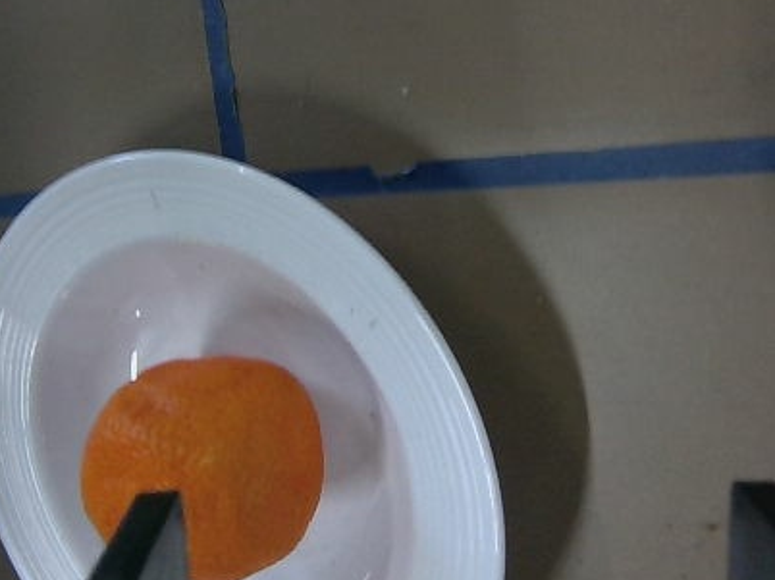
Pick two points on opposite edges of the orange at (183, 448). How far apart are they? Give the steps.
True span ≈ 7.5 cm
Edges: (104, 408), (313, 513)
Apparent span = √((313 − 104)² + (513 − 408)²) = 234 px
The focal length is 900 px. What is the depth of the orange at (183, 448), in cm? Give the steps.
Depth = focal length × true span / apparent span = 900 × 7.5 / 234 = 28.8 cm
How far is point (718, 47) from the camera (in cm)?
24.2
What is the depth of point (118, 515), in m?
0.276
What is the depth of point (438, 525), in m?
0.271
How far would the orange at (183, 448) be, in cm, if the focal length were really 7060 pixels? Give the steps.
Depth = focal length × true span / apparent span = 7060 × 7.5 / 234 = 226.3 cm
